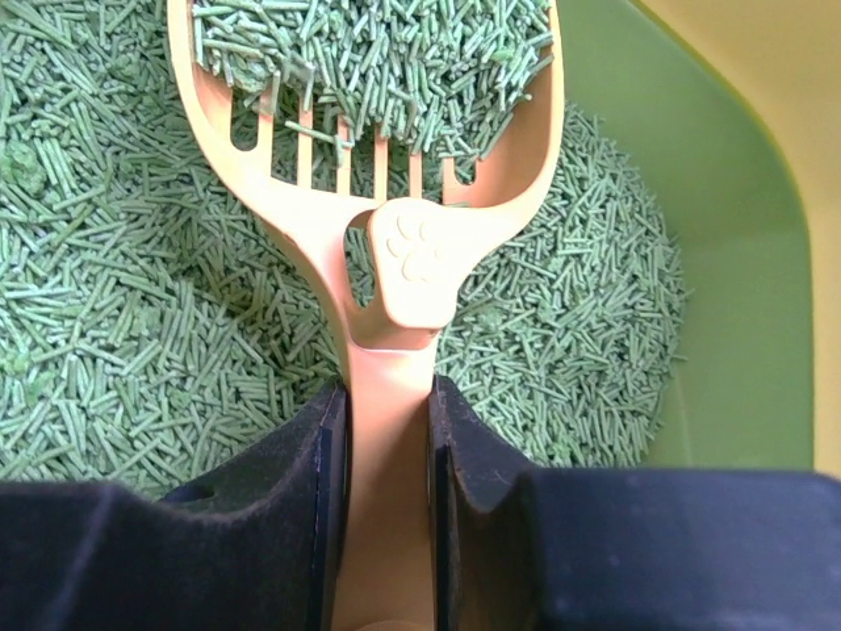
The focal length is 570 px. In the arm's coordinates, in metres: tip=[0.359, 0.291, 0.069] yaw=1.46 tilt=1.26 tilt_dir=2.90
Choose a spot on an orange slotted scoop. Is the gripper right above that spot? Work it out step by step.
Orange slotted scoop: at (431, 239)
Spot straight below the gripper: (389, 388)
Error right in the picture ~ -0.007 m, after correcting for the viewing angle (in raw pixels, the point is right of the landing spot)
Error up in the picture ~ 0.020 m
Picture right, in the arm's axes = (cos(yaw), sin(yaw)) = (cos(1.46), sin(1.46)) = (0.111, 0.994)
Picture up, in the arm's axes = (-sin(yaw), cos(yaw)) = (-0.994, 0.111)
Move = error right * picture right + error up * picture up = -0.007 * (0.111, 0.994) + 0.020 * (-0.994, 0.111) = (-0.021, -0.005) m
New position = tip + move = (0.359, 0.291) + (-0.021, -0.005) = (0.338, 0.286) m
Length of the move = sqrt((-0.021)**2 + (-0.005)**2) = 0.022 m
Lined up (within 0.02 m)? 0.022 >= 0.02, so no
